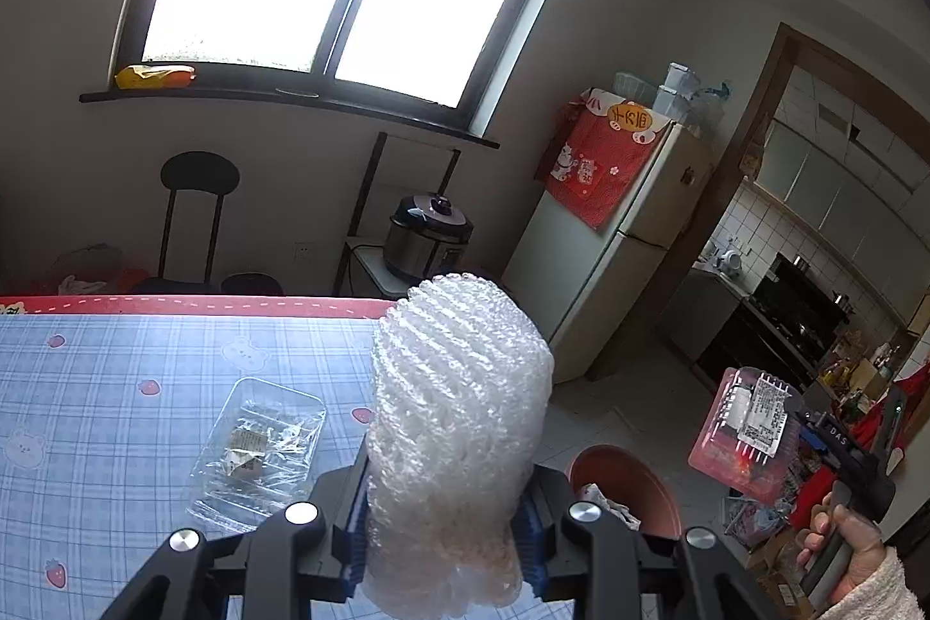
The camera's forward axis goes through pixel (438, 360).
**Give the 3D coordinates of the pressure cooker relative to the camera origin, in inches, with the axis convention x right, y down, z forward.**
(-1.7, -13.5, 49.1)

